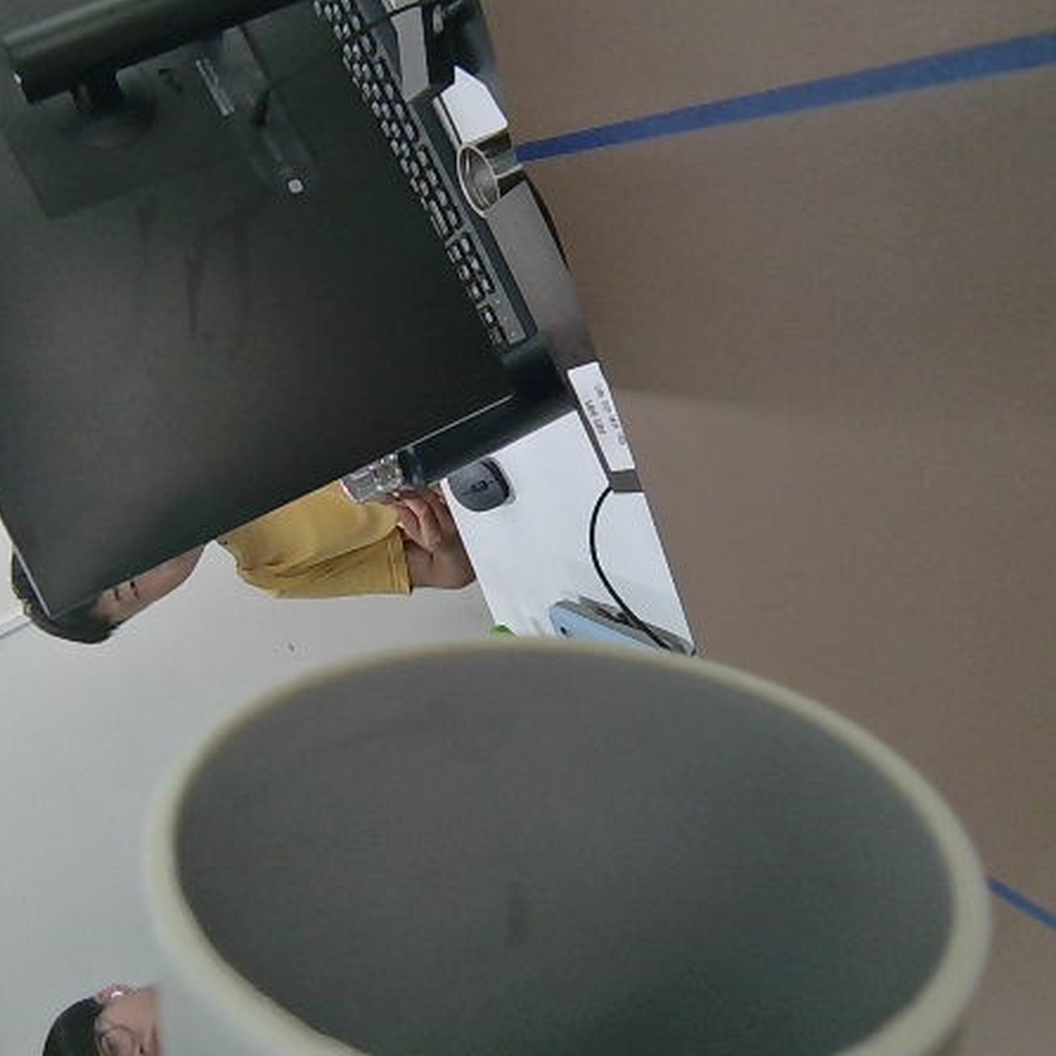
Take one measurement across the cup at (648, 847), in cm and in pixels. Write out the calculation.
Actual size ≈ 8.5 cm
Edge pixels: (145, 847), (971, 847)
Apparent size = 971 − 145 = 826 px
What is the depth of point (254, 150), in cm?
68.4
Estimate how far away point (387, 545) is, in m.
1.757
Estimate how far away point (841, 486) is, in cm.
51.3
